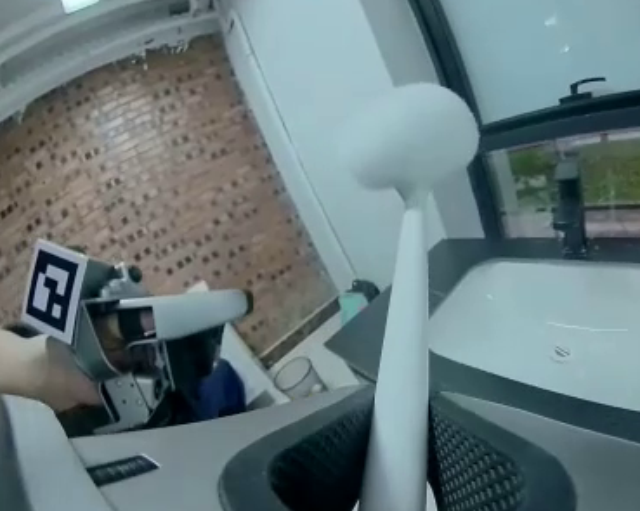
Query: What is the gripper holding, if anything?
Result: It is holding a white object with a long, thin handle and a rounded head.
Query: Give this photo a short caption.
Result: Gripper at work beside a sink
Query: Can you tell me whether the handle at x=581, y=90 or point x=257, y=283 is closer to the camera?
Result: The handle at x=581, y=90.
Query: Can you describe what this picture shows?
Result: A tilted wide-angle view shows a gripper with dark textured fingers holding a long white object with a rounded end, next to a white sink in a dark countertop, with a person's arm and a second device bearing a black-and-white marker on the left and a brick-patterned surface behind.
